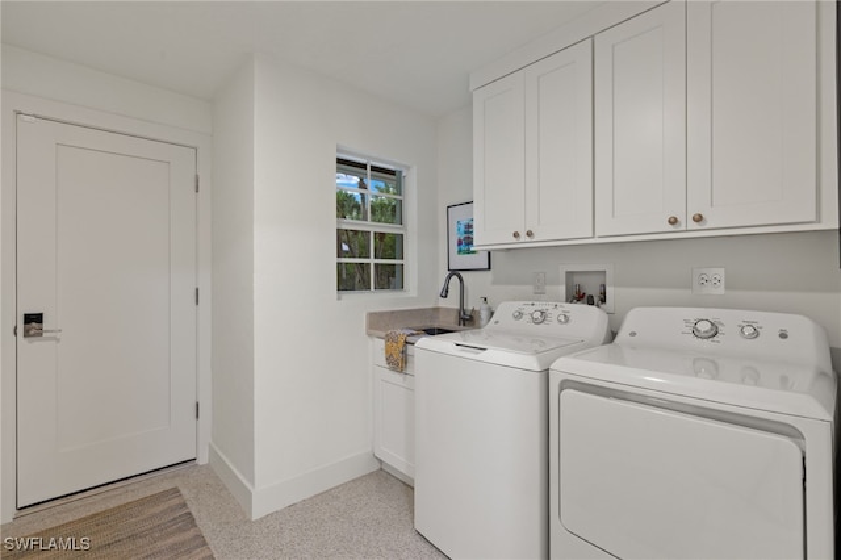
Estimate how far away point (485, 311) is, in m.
2.477
